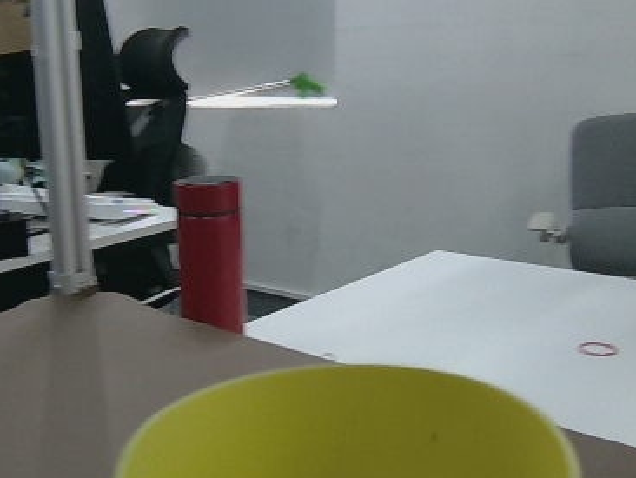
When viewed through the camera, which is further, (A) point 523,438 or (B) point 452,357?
(B) point 452,357

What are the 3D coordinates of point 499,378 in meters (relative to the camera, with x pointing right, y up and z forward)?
(0.200, -0.153, 0.894)

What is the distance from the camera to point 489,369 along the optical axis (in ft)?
3.008

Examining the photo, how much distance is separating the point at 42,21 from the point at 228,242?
330mm

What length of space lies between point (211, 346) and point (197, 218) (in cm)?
12.2

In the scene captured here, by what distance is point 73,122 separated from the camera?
0.871 meters

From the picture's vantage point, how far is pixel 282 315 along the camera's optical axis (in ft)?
3.722

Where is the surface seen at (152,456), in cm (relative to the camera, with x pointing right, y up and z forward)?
(-2.8, -3.7, 13.6)

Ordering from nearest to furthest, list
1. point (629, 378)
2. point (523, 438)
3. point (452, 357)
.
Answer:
point (523, 438) < point (629, 378) < point (452, 357)

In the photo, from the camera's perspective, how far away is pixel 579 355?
0.944 metres

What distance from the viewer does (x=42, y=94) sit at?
86.0 centimetres

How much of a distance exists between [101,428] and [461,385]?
1.437 ft

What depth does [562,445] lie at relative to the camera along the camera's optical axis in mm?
125

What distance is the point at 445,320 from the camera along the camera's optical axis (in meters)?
1.082

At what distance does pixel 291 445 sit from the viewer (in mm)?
156

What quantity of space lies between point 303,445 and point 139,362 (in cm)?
51.7

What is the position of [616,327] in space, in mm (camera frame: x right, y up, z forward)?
(374, -112, 1026)

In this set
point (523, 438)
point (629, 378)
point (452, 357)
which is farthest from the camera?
point (452, 357)

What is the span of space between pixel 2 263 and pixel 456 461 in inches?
53.02

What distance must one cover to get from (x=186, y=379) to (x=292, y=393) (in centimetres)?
47.0

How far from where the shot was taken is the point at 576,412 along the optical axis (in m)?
0.799

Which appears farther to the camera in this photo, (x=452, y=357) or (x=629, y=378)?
(x=452, y=357)
